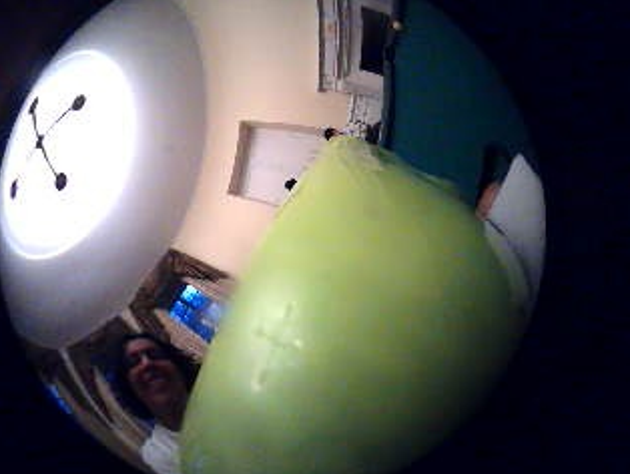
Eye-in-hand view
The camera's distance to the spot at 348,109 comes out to 2.1 m.
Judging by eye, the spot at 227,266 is 2.5 m from the camera.
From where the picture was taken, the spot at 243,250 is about 2.5 m away.
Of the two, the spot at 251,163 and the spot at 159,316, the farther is the spot at 251,163.
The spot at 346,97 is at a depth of 2.0 m.
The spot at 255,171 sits 2.8 m from the camera.
